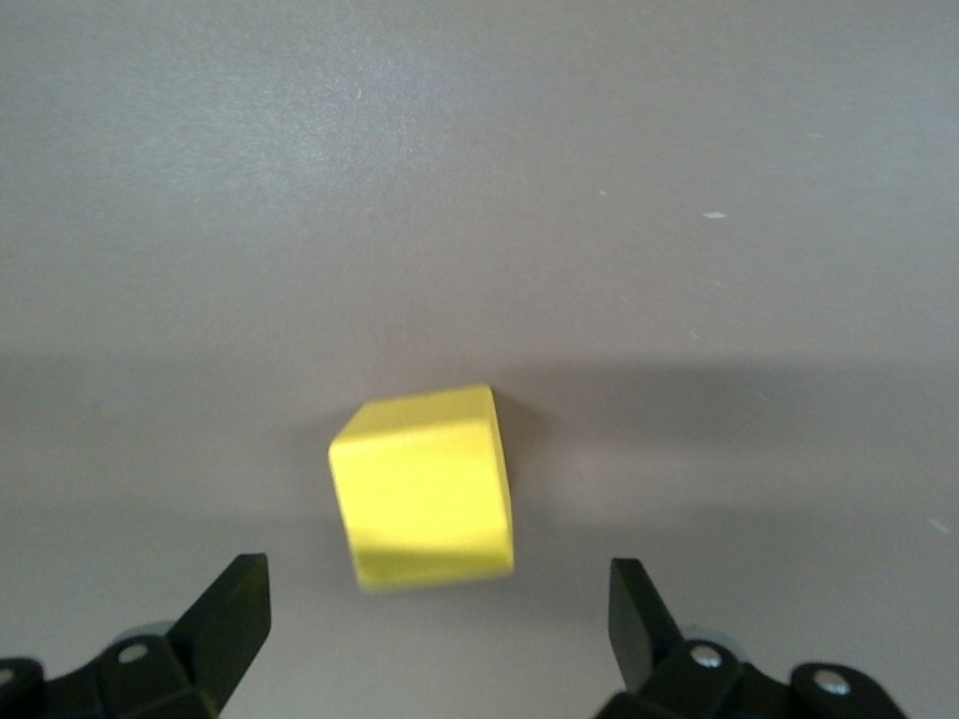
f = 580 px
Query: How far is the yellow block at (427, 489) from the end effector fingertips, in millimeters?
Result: approximately 24 mm
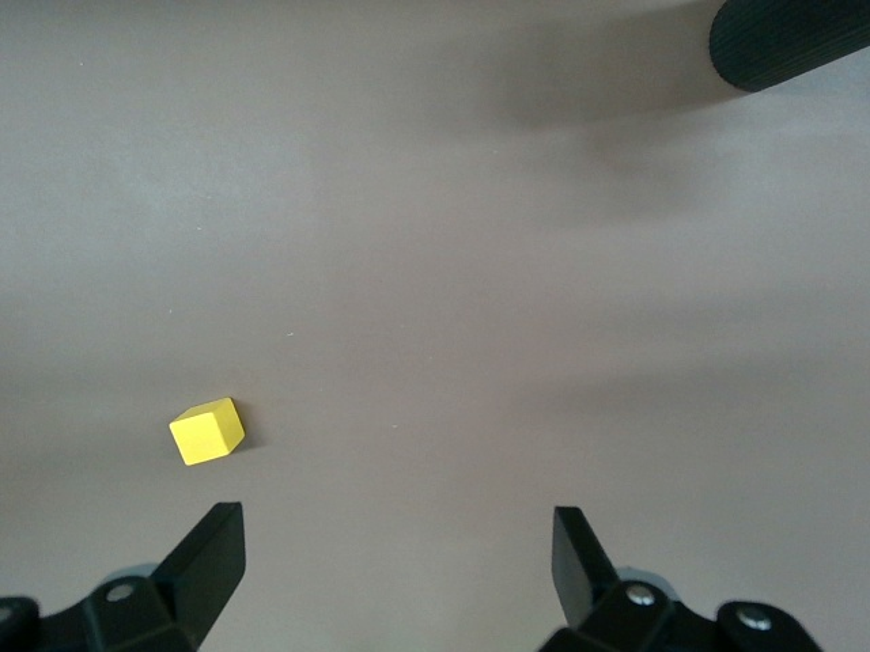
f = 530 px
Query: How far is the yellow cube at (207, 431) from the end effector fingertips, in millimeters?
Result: approximately 435 mm
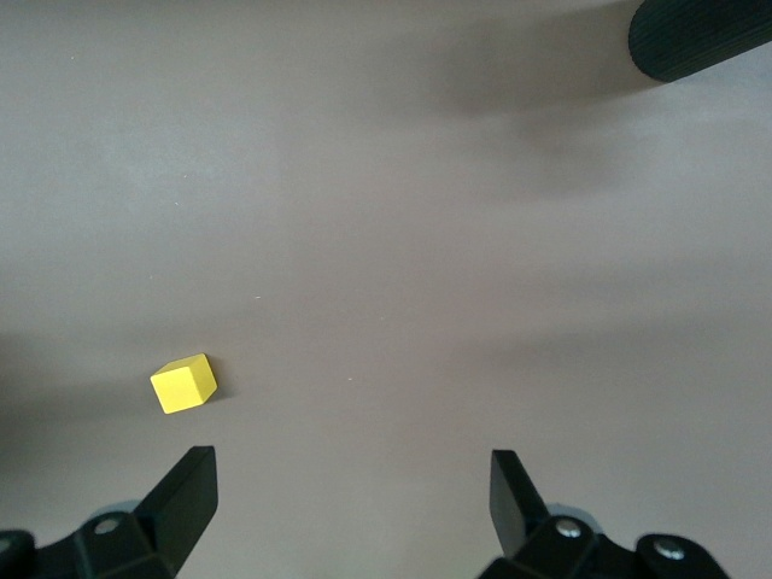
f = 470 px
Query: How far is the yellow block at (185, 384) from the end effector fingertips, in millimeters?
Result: approximately 435 mm
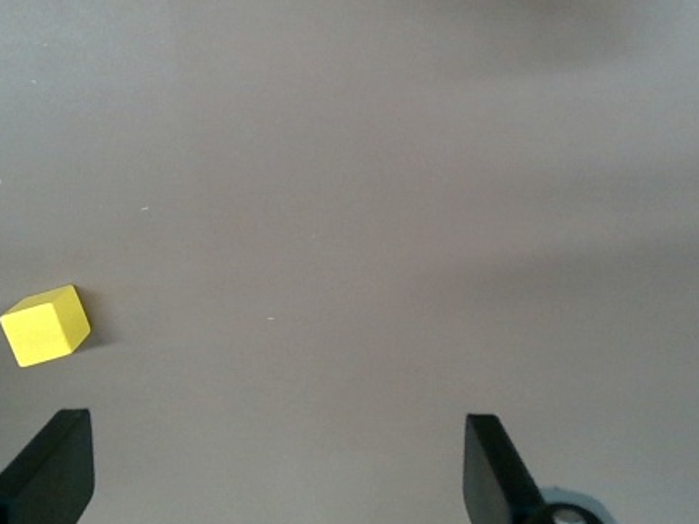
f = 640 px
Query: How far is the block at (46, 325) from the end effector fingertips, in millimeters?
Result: approximately 437 mm
